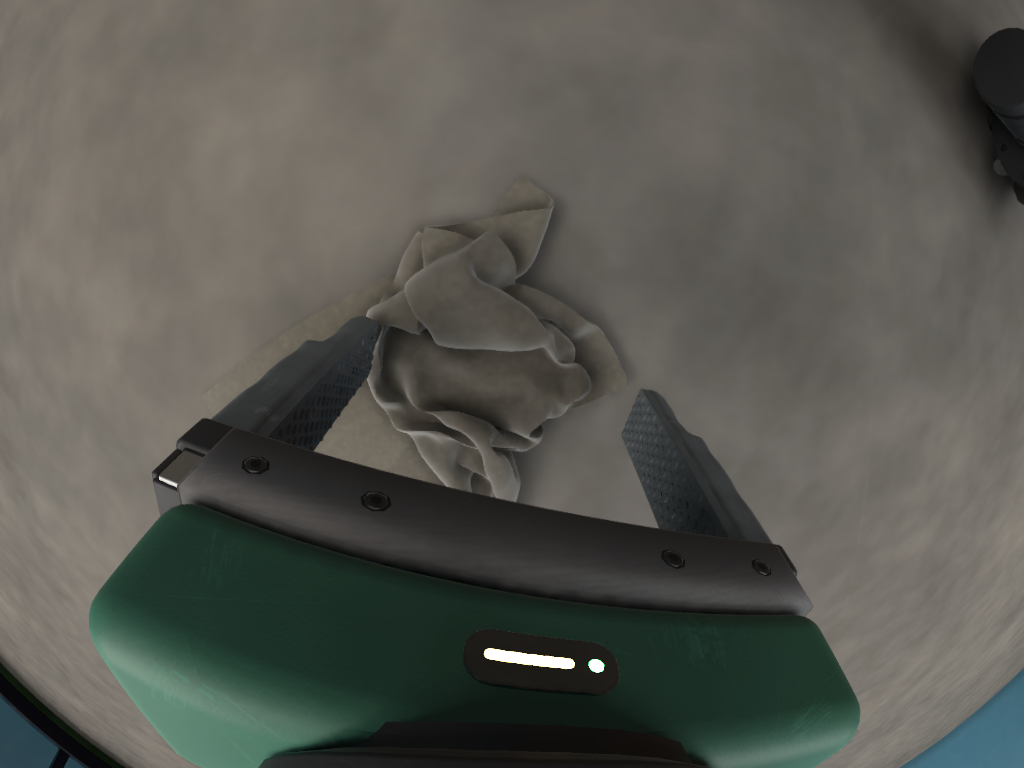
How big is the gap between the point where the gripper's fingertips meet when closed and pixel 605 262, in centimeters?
7.3

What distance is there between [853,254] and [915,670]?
0.72 m

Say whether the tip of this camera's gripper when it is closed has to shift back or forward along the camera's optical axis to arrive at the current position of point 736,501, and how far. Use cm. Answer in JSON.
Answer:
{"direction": "back", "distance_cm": 6.9}

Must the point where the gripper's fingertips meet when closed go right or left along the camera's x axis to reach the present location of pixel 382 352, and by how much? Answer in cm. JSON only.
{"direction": "left", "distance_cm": 5.7}

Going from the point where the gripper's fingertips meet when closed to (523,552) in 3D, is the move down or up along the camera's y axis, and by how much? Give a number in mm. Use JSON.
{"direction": "down", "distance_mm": 27}

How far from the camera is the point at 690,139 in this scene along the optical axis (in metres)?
0.18

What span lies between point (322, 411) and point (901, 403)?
33.8cm

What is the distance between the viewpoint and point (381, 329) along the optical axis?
0.19 meters

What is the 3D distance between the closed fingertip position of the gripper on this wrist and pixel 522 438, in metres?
0.04

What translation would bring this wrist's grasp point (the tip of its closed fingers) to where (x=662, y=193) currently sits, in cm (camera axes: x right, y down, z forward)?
(7.2, -8.6, 0.3)

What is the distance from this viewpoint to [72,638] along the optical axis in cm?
37.5

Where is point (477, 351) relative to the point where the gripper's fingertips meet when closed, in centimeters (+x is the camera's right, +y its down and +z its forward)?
(-1.4, -1.4, 3.0)

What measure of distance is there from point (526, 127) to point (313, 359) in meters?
0.13

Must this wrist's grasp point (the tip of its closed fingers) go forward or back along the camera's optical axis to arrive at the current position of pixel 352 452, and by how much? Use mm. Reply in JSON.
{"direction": "forward", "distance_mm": 52}

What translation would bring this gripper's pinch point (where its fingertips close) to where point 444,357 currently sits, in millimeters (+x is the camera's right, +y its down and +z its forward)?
(-29, -11, 23)

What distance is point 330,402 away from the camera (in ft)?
0.43

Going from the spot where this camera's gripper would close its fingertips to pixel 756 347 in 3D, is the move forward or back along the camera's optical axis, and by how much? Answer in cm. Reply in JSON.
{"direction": "forward", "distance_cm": 3.1}

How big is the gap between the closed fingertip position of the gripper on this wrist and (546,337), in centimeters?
2.5

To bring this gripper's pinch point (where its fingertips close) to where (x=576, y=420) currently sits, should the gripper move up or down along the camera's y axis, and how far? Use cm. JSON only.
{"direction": "down", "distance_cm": 2.0}

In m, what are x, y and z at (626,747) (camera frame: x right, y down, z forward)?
(0.011, 0.036, 0.034)
